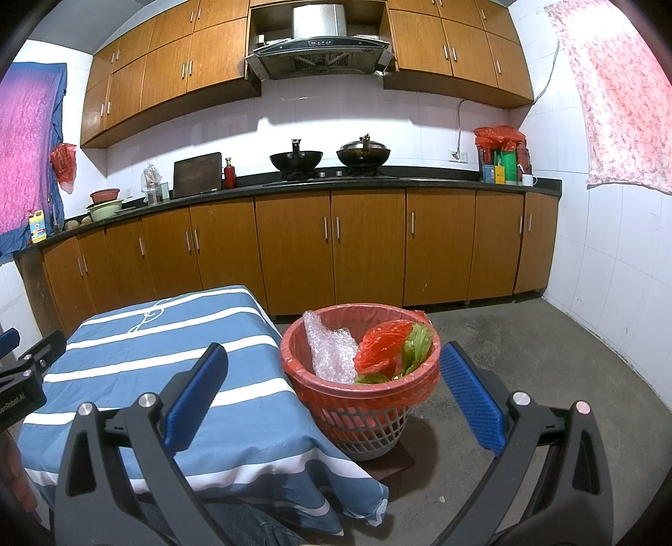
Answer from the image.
Comparing how far the green bag at (416, 347) and the small dark mat at (395, 462) are from the camera, the nearer is the green bag.
Given the red liner at (294, 366) and the red bottle at (230, 172), the farther one from the lens is the red bottle.
Checking the concrete floor at (525, 349) against the basket at (361, 403), the farther from the camera turns out to be the concrete floor.
